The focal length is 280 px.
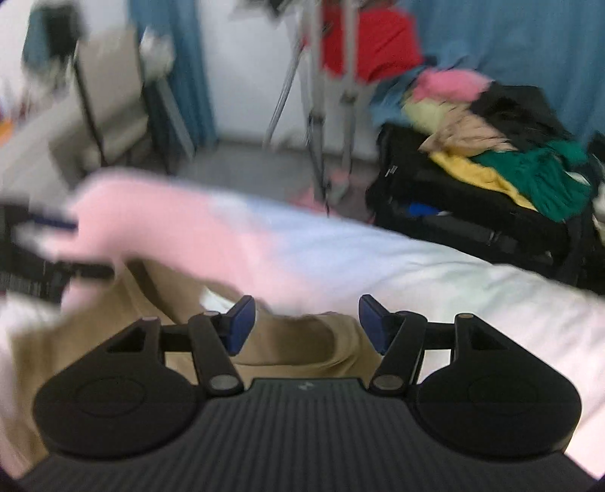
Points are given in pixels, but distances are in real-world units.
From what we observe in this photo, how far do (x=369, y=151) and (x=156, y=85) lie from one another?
1136 mm

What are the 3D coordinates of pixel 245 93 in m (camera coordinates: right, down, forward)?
(-0.355, -0.812, 1.418)

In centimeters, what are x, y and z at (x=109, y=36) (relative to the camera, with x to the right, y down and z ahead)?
(-76.1, -76.9, 66.0)

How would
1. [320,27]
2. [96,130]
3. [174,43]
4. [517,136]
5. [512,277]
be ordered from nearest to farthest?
[512,277]
[320,27]
[517,136]
[96,130]
[174,43]

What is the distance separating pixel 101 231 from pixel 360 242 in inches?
14.56

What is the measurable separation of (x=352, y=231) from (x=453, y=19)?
1038 mm

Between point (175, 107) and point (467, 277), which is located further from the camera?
point (175, 107)

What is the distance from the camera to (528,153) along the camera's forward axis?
2.097 feet

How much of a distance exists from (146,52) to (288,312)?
1.295 m

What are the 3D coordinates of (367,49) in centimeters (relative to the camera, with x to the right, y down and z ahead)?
(19.0, -59.8, 73.5)

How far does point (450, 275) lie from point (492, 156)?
616mm

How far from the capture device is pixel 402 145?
78.5cm

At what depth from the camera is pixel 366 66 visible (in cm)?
78.6

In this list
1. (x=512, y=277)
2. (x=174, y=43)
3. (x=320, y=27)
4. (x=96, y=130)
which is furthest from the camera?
(x=174, y=43)

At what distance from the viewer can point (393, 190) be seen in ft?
2.622

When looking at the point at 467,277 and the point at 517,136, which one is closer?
the point at 467,277

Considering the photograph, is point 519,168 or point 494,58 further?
point 494,58

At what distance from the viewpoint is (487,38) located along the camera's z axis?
720 millimetres

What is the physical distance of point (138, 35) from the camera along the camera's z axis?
0.788m

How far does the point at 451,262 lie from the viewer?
11.89 inches

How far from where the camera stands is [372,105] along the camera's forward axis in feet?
3.179

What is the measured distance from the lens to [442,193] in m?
0.710

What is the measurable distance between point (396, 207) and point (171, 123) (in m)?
1.281
